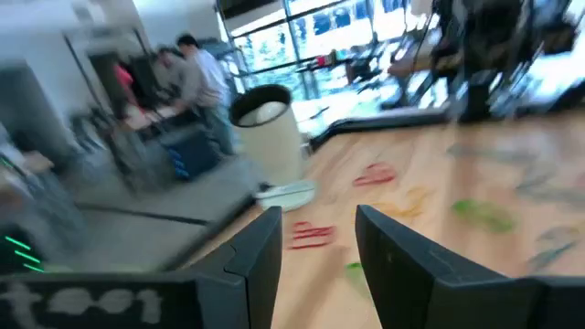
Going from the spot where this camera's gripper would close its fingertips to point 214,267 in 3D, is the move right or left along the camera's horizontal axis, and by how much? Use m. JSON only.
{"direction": "left", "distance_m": 0.027}

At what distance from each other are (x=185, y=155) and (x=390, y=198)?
319.5 centimetres

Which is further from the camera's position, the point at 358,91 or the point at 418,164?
the point at 358,91

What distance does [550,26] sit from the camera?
43.8cm

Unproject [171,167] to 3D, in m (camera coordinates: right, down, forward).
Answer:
(-1.560, 0.002, 3.746)

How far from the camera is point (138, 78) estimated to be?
11.133ft

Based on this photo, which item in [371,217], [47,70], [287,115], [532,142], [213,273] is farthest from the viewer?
[47,70]

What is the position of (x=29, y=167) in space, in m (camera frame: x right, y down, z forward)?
(-2.257, 0.001, 2.497)

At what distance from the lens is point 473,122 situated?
2.203 ft

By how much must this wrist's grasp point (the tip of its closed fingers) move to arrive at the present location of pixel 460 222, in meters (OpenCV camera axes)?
(0.196, 0.049, 0.257)

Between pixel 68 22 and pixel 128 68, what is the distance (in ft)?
2.733

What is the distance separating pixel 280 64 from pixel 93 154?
275.2 cm

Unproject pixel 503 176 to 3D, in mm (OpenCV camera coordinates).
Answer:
(310, 14, 436)

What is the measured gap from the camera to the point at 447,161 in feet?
1.724

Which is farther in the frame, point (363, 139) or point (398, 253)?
point (363, 139)

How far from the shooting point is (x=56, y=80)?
3.312 metres

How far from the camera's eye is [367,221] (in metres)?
0.091

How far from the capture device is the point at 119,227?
9.084 ft

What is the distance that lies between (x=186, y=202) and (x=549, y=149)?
288.7cm

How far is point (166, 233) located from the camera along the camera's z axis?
2.404m

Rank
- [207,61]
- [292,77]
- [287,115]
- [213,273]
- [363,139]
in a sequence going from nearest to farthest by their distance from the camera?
1. [213,273]
2. [287,115]
3. [363,139]
4. [207,61]
5. [292,77]

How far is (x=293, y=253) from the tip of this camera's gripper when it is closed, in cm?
30.4

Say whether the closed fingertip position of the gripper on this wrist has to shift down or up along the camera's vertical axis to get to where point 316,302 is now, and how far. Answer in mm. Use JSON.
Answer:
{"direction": "down", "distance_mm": 122}

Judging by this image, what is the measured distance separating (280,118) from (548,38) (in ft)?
1.390

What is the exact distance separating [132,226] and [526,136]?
296.5 centimetres

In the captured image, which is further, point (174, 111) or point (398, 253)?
point (174, 111)

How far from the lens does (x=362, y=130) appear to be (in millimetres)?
824
